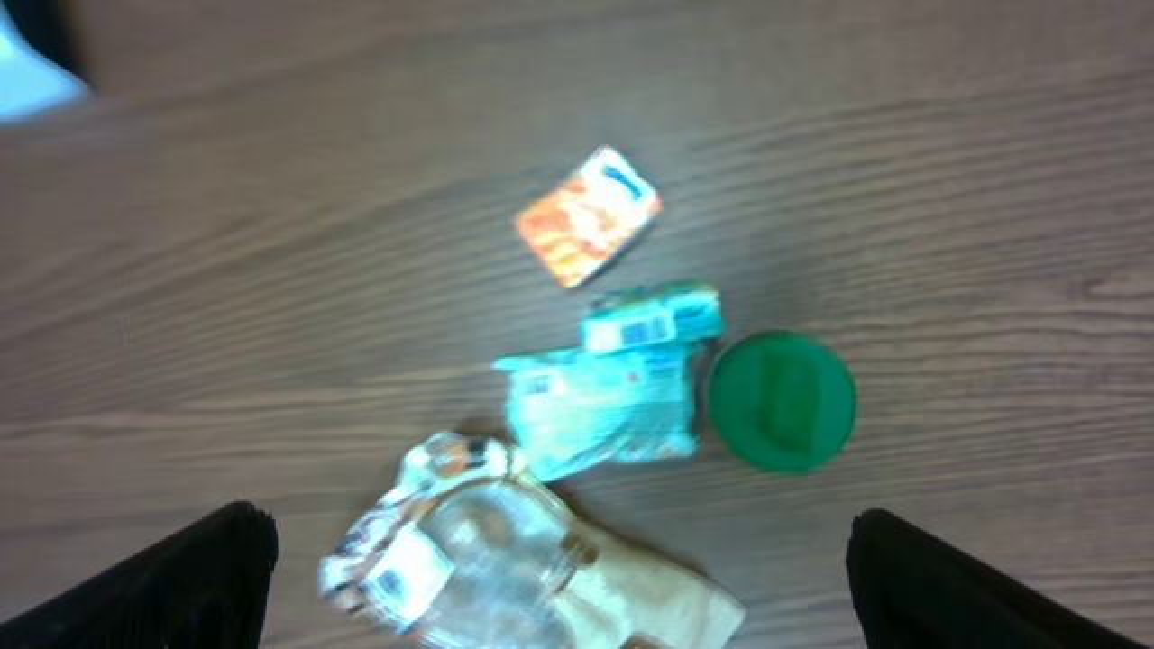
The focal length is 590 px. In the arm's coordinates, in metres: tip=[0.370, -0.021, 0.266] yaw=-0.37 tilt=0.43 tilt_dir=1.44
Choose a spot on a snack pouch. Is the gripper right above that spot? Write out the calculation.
Snack pouch: at (599, 408)
Where the gripper would land: (620, 379)
Offset right in the picture ~ -0.013 m
Offset up in the picture ~ -0.017 m
Picture right, in the arm's axes = (cos(yaw), sin(yaw)) = (cos(-0.37), sin(-0.37)) = (0.932, -0.362)
Picture up, in the arm's axes = (-sin(yaw), cos(yaw)) = (0.362, 0.932)
Move = offset right * picture right + offset up * picture up = -0.013 * (0.932, -0.362) + (-0.017) * (0.362, 0.932) = (-0.018, -0.011) m
New position = tip + move = (0.370, -0.021) + (-0.018, -0.011) = (0.352, -0.032) m
Distance to move = sqrt((-0.018)**2 + (-0.011)**2) = 0.021 m
Lined up (within 0.02 m)? 0.021 >= 0.02, so no
